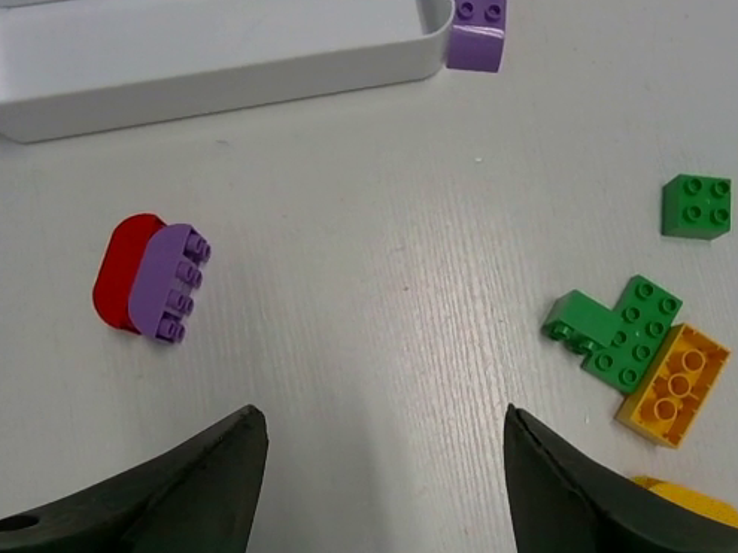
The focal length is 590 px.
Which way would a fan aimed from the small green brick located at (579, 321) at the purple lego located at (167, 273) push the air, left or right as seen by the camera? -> left
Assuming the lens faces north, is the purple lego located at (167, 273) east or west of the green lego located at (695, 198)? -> west
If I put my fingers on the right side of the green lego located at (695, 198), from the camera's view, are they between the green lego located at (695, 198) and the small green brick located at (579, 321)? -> no
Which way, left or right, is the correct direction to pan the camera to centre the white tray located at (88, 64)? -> left
